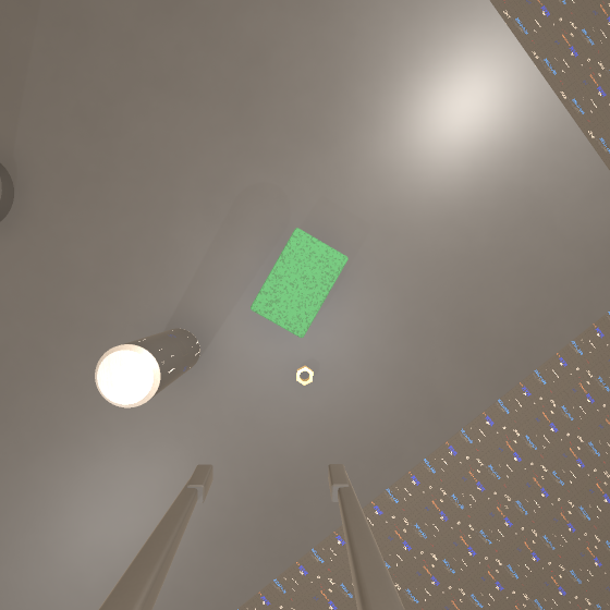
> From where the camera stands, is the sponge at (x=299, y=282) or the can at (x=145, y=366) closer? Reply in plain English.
The can is closest.
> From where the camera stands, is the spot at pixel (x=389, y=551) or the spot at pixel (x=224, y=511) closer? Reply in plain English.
The spot at pixel (x=224, y=511) is closest.
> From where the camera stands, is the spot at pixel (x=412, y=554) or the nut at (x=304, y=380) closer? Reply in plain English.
The nut at (x=304, y=380) is closest.
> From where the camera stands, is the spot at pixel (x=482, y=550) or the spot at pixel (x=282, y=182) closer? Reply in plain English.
The spot at pixel (x=282, y=182) is closest.
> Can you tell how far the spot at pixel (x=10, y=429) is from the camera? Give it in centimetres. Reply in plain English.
Maybe 40.5 cm.
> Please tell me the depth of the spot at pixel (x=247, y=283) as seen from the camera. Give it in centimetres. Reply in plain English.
Somewhere near 41.1 cm.
